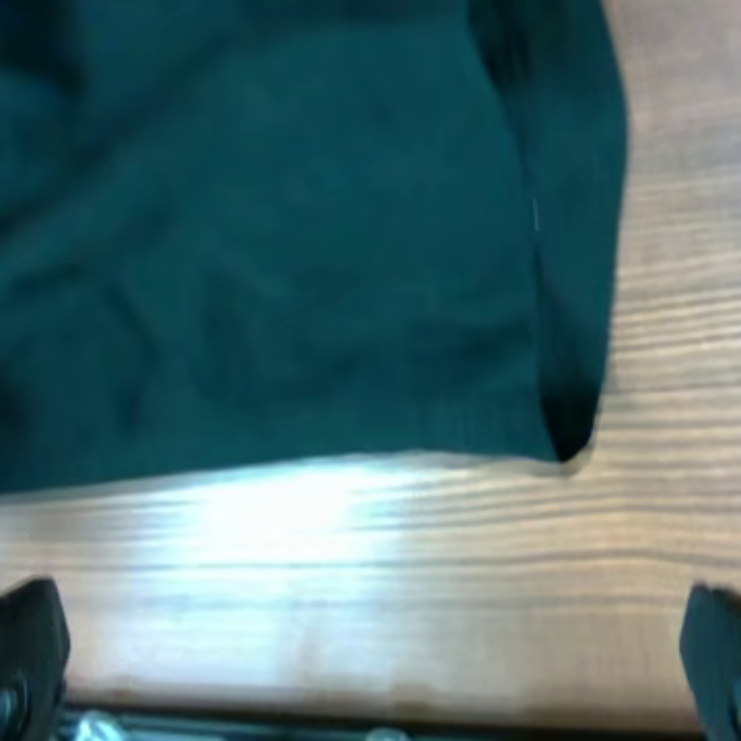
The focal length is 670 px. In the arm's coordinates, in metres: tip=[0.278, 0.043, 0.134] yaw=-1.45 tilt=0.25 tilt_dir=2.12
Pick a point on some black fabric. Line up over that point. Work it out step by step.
Black fabric: pixel (159, 235)
Where the gripper would land: (492, 251)
Offset right in the picture ~ -0.126 m
Offset up in the picture ~ -0.006 m, ignoring height (the point only appears above the landing spot because of the viewpoint)
Picture right, in the arm's axes = (cos(yaw), sin(yaw)) = (cos(-1.45), sin(-1.45)) = (0.121, -0.993)
Picture up, in the arm's axes = (-sin(yaw), cos(yaw)) = (0.993, 0.121)
Move = offset right * picture right + offset up * picture up = -0.126 * (0.121, -0.993) + (-0.006) * (0.993, 0.121) = (-0.021, 0.124) m
Goal = tip + move = (0.278, 0.043) + (-0.021, 0.124) = (0.257, 0.167) m
Distance to move = sqrt((-0.021)**2 + 0.124**2) = 0.126 m
Lined up to begin with (within 0.02 m)? 0.126 >= 0.02, so no
